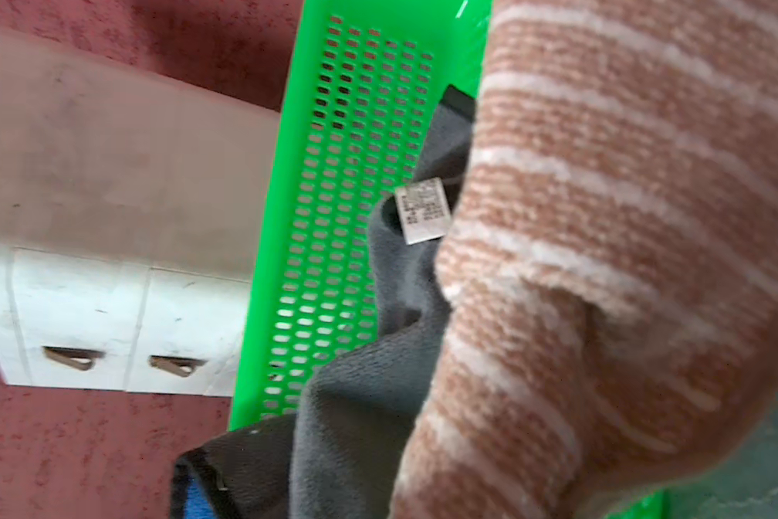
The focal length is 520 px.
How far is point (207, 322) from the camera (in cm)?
42.7
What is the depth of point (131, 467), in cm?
65.4
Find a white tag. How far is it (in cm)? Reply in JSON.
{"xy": [421, 198], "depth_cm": 23.5}
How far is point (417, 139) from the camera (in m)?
0.357
